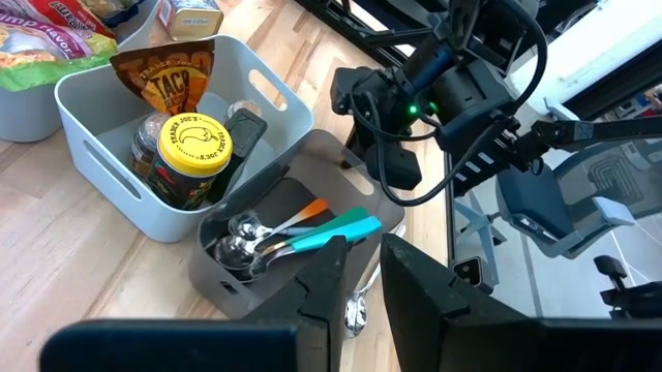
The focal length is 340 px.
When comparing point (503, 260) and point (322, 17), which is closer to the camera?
point (322, 17)

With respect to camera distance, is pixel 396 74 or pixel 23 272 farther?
pixel 396 74

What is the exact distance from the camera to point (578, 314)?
227.0 centimetres

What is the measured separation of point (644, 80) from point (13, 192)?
471.2 cm

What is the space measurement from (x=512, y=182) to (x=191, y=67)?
5.351 ft

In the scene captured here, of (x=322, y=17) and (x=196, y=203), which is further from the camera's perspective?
(x=322, y=17)

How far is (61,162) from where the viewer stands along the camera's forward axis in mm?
275

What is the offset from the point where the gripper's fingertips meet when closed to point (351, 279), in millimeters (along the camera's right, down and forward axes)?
(9, 81, 262)

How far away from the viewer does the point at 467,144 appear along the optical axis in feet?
1.030

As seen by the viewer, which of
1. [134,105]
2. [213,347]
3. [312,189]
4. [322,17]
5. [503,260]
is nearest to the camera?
[213,347]

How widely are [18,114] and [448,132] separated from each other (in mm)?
339

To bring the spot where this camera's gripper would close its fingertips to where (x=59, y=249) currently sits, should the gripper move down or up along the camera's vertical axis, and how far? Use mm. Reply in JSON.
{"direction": "down", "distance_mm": 26}

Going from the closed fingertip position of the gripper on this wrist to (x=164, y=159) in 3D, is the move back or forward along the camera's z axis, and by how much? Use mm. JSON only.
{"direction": "forward", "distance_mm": 119}

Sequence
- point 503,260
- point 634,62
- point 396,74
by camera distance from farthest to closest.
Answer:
point 634,62 > point 503,260 > point 396,74

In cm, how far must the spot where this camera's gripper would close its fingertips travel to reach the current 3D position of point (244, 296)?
17.4

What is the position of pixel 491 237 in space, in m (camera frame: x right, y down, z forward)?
(0.899, 0.272, 1.902)

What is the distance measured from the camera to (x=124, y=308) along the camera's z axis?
0.250m

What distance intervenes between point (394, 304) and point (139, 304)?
244 millimetres

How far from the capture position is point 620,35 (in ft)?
10.964

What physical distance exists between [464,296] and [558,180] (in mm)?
2192

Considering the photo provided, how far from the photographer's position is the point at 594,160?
5.680ft

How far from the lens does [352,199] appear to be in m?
0.402

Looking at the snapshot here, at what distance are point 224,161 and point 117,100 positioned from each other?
0.448 ft

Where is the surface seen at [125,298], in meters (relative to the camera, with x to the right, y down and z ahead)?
(-0.159, 0.083, 0.254)

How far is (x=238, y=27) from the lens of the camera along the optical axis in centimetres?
49.6

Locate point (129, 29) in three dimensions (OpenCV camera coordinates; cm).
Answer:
(-20.0, -15.7, 32.5)

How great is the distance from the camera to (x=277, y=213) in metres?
0.365
